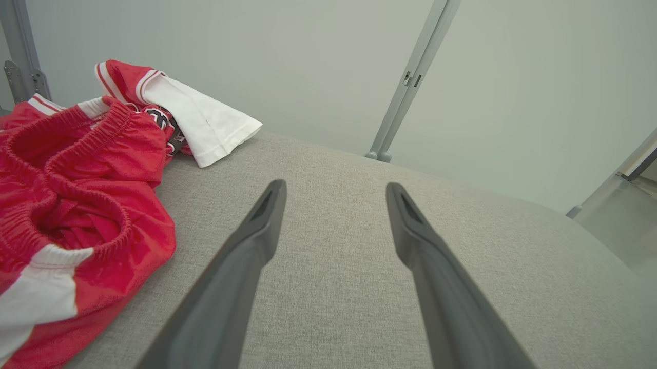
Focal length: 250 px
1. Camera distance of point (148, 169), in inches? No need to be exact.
Around 8in.
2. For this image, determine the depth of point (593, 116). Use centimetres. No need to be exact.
Point (593, 116) sits about 77cm away.
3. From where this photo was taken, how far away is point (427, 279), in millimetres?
Roughly 67mm from the viewpoint.
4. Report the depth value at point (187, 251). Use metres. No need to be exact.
The camera is 0.21m from point (187, 251).
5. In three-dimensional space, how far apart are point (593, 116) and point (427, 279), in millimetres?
approx 1116mm
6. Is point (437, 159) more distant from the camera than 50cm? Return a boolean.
True
